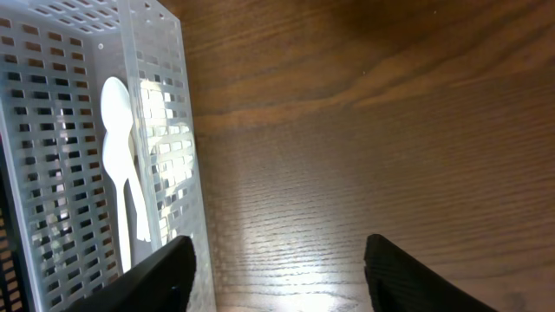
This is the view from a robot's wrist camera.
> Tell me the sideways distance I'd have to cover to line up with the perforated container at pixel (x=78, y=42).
Left 0.202m
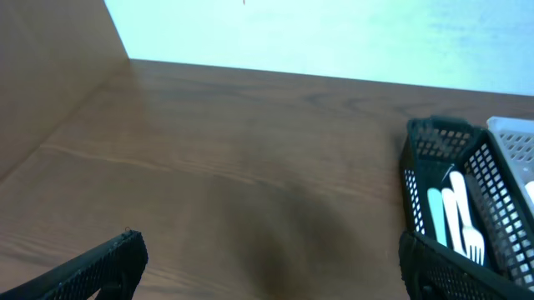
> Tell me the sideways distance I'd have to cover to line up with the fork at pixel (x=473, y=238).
Right 0.290m
